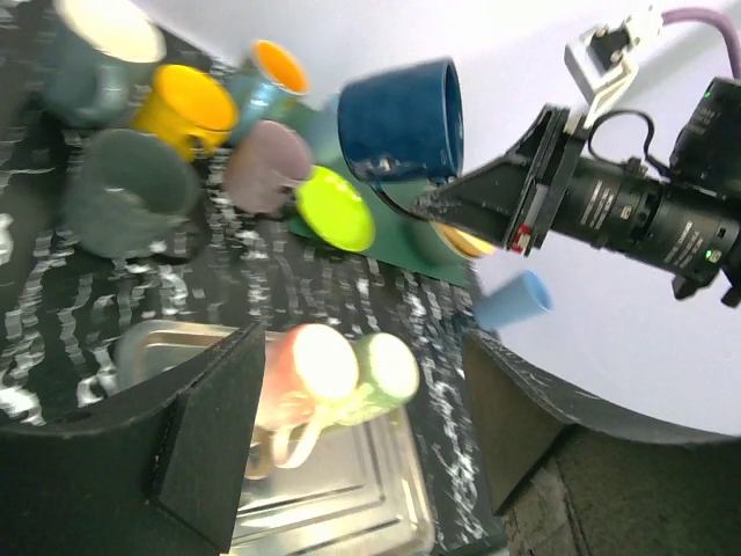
1. A curtain drawn across the picture starting from the left side would cover which first, the grey mug at (104, 49) or the dark blue mug at (400, 116)?
[1] the grey mug [2] the dark blue mug
[1] the grey mug
2. If the robot kept only the left half of the image, would the grey mug at (104, 49) still be visible?
[1] yes [2] no
[1] yes
